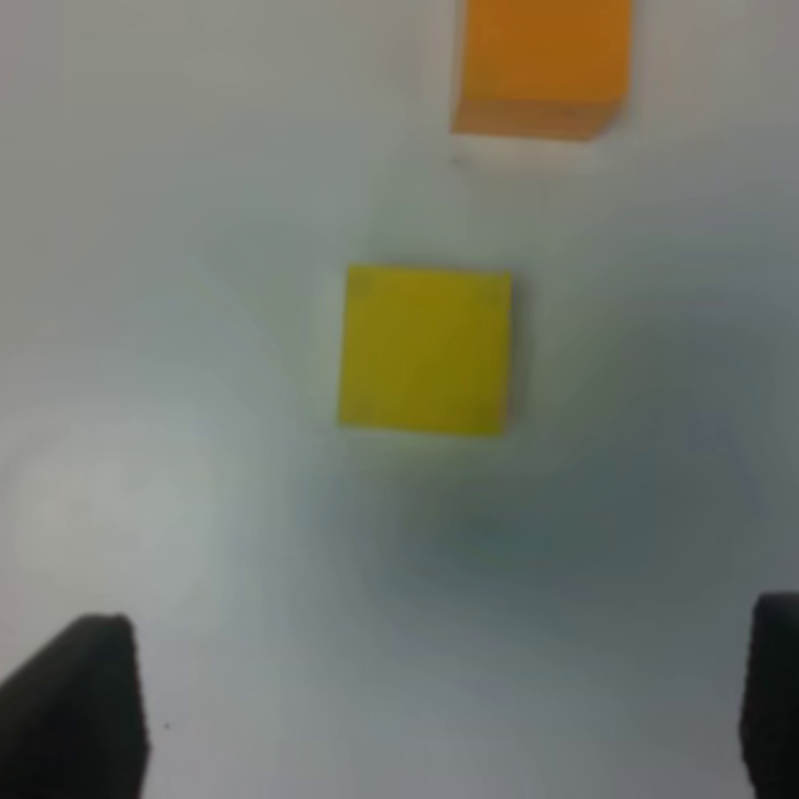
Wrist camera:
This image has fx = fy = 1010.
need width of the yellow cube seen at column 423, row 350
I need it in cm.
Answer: It measures about 4.1 centimetres.
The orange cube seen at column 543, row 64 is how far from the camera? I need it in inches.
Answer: I'd say 9.8 inches.
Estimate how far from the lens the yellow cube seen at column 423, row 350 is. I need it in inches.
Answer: I'd say 9.6 inches.
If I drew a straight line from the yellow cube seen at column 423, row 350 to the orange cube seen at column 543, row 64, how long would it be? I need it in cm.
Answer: roughly 7.6 centimetres
